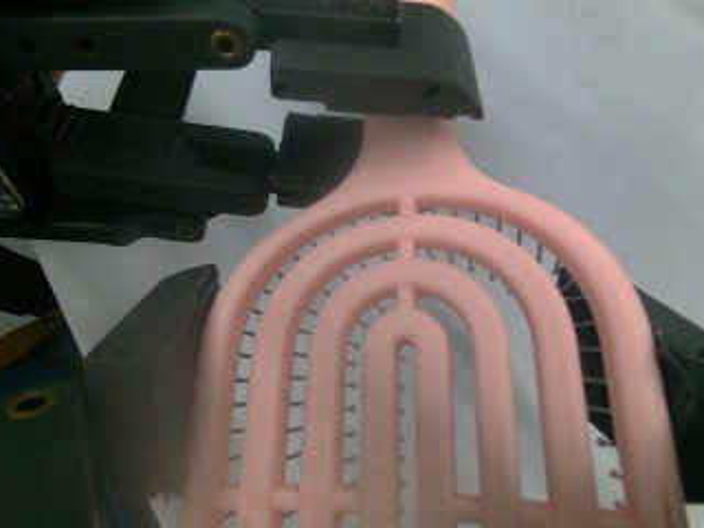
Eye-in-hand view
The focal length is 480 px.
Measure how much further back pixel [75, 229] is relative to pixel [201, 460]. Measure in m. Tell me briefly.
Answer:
0.051 meters more distance.
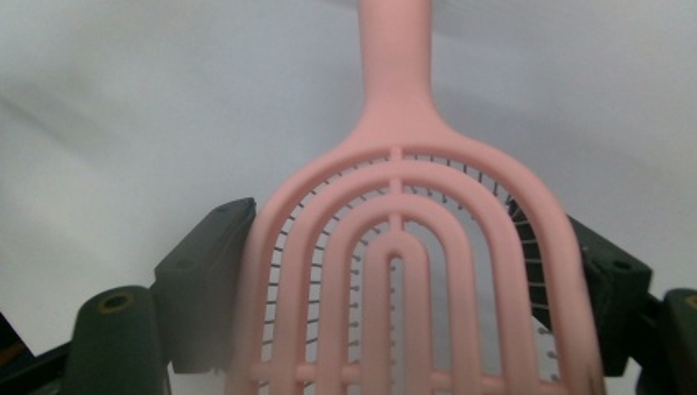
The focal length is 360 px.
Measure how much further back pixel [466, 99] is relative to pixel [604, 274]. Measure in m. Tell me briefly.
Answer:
0.134 meters more distance.
